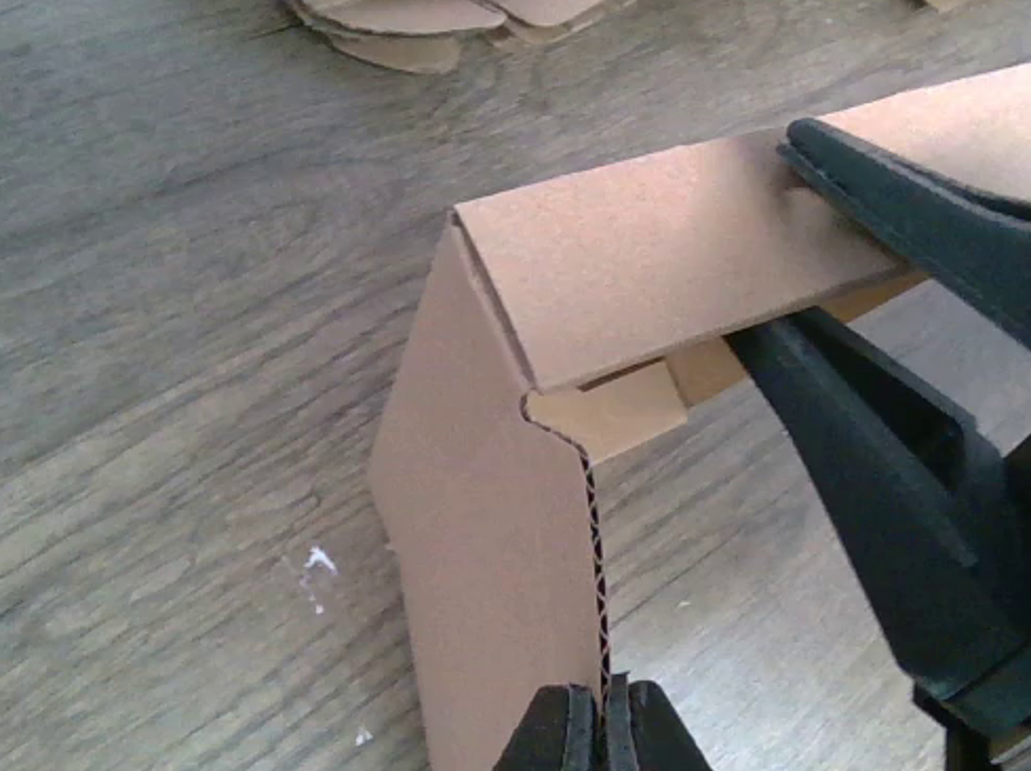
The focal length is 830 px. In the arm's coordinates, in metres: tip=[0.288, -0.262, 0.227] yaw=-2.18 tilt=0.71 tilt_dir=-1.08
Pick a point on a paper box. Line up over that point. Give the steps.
Paper box: at (582, 295)
Spot straight below the gripper: (375, 635)
Gap right in the picture ≈ 0.005 m
Gap up in the picture ≈ 0.059 m
Picture right, in the arm's axes = (cos(yaw), sin(yaw)) = (cos(-2.18), sin(-2.18)) = (-0.572, -0.820)
Picture up, in the arm's axes = (-sin(yaw), cos(yaw)) = (0.820, -0.572)
Move = gap right × picture right + gap up × picture up = 0.005 × (-0.572, -0.820) + 0.059 × (0.820, -0.572) = (0.046, -0.038) m
Goal = tip + move = (0.288, -0.262) + (0.046, -0.038) = (0.334, -0.300) m
Length of the move = √(0.046² + (-0.038)²) = 0.060 m
Lined up already (within 0.02 m)? 0.060 ≥ 0.02, so no
